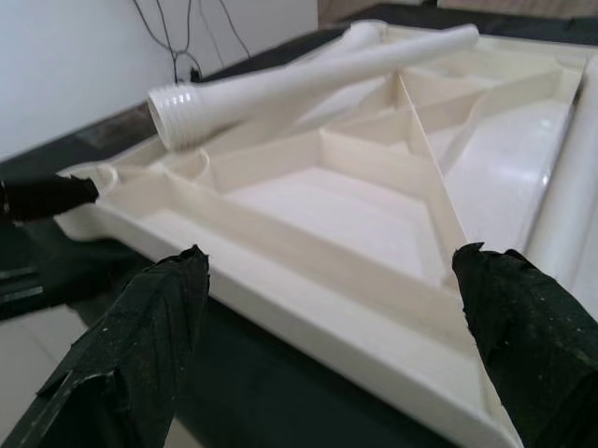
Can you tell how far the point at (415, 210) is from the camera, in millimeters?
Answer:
221
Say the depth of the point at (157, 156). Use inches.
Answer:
10.4
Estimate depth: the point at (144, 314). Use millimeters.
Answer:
70
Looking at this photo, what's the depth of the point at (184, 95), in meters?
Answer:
0.247
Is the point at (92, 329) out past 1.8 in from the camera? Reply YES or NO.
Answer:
YES
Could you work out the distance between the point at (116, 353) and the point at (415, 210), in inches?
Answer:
7.5
